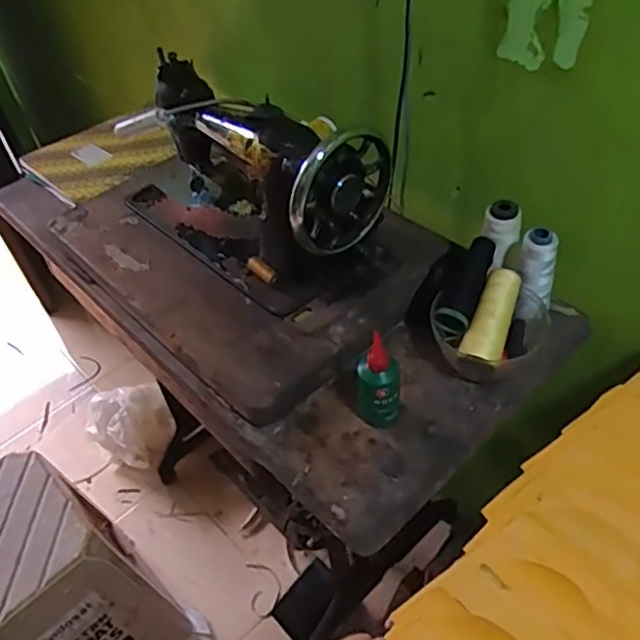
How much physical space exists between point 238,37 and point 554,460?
2.970 ft

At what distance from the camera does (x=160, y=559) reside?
4.657 ft

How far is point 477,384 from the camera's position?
2.275 feet

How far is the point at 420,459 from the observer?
642mm

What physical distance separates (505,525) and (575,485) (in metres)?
0.078

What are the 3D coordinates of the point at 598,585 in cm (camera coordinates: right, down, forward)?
(22.9, 21.9, 52.5)

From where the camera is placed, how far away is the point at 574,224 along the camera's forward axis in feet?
2.536

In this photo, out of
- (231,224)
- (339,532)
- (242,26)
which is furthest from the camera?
(242,26)

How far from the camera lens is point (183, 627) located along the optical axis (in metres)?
1.259

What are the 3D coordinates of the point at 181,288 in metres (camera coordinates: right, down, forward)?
(-0.175, -0.040, 0.807)

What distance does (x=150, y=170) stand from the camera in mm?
1024

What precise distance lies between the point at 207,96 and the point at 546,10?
1.368 ft

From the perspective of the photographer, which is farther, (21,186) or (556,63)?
(21,186)

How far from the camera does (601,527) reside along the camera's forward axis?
55.4cm

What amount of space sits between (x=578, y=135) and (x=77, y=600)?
97.1 cm

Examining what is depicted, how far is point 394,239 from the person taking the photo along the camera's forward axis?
843 millimetres

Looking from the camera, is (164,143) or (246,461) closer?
(246,461)

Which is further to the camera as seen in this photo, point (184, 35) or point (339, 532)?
point (184, 35)

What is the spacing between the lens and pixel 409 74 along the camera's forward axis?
796mm

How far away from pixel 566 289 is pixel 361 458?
38.8 centimetres

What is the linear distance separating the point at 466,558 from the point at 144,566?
3.486 ft

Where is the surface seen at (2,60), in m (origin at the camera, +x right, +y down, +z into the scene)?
(-1.219, -0.996, 2.446)

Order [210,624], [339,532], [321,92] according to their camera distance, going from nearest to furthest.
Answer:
[339,532] < [321,92] < [210,624]
